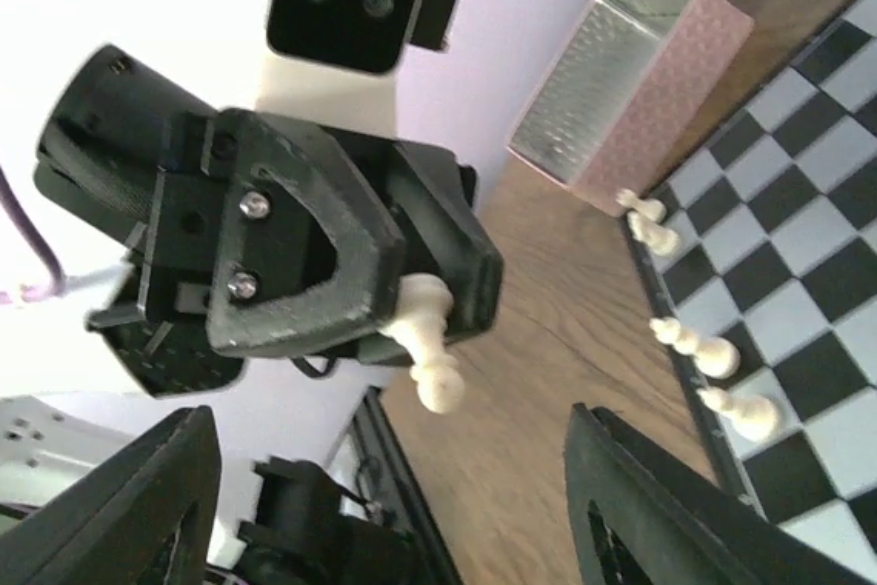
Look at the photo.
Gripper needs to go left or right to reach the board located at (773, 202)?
The answer is right.
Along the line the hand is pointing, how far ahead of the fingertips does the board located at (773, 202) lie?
Approximately 8.7in.
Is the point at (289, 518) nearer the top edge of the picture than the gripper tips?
No.
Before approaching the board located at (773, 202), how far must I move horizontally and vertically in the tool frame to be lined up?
The gripper should go 7.9in right and 2.0in down.
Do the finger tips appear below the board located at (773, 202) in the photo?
Yes.
